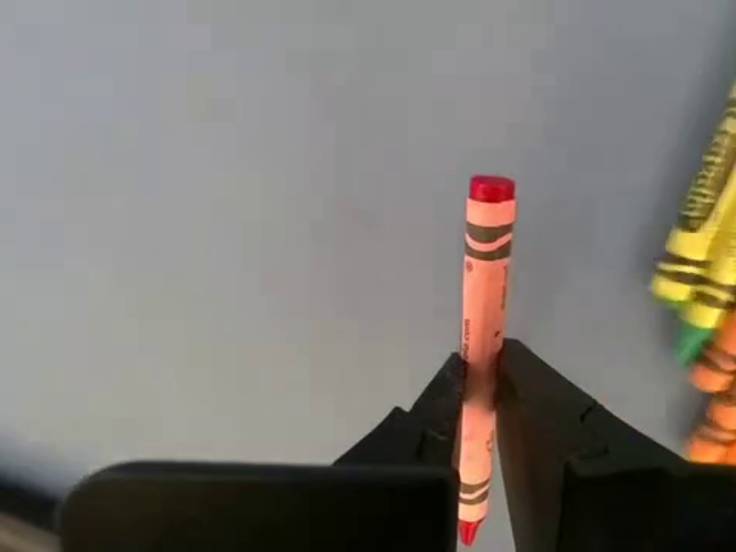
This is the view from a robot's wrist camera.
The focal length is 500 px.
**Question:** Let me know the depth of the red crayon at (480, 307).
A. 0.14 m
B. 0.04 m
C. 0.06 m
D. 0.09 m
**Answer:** D

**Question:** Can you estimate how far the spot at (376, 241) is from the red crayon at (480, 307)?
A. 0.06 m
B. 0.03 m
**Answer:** A

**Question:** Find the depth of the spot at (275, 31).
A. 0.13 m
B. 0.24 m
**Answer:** A

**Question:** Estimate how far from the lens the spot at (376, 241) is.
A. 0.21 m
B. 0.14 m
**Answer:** B

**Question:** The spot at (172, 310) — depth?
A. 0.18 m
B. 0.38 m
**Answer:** A

